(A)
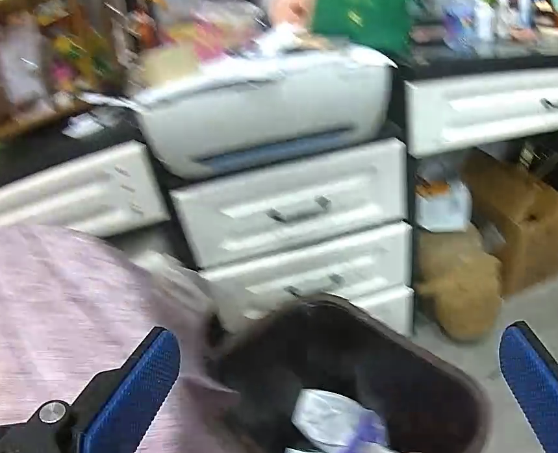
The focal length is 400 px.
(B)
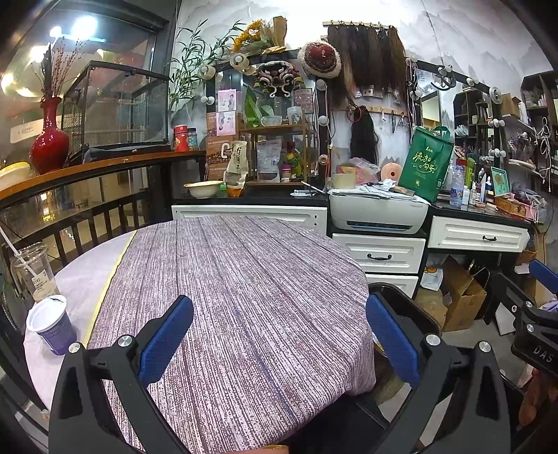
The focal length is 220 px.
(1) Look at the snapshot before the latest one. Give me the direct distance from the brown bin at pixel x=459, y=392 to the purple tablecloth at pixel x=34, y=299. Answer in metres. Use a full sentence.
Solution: From the brown bin at pixel x=459, y=392 to the purple tablecloth at pixel x=34, y=299 it is 0.446 m.
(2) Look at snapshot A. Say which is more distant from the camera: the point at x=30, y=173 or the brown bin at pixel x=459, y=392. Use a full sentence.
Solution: Between the point at x=30, y=173 and the brown bin at pixel x=459, y=392, the object deeper in the scene is the point at x=30, y=173.
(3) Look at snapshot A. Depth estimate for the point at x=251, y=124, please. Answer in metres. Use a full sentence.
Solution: The distance between the camera and the point at x=251, y=124 comes out to 0.628 m.
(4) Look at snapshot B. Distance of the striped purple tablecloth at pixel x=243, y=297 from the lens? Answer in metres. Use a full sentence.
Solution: Along the camera's viewing axis, the striped purple tablecloth at pixel x=243, y=297 is 0.331 m out.
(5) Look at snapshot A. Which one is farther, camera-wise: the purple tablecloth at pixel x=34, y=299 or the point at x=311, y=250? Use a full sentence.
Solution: Of the purple tablecloth at pixel x=34, y=299 and the point at x=311, y=250, the camera is farther from the point at x=311, y=250.
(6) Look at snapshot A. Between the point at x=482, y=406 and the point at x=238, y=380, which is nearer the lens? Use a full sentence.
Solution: Between the point at x=238, y=380 and the point at x=482, y=406, the one closer to the camera is the point at x=482, y=406.
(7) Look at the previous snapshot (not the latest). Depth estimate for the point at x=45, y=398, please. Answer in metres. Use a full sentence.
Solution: The point at x=45, y=398 lies at roughly 0.239 m from the camera.
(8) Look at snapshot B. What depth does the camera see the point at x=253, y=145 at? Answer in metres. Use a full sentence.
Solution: From the lens, the point at x=253, y=145 is about 1.103 m away.
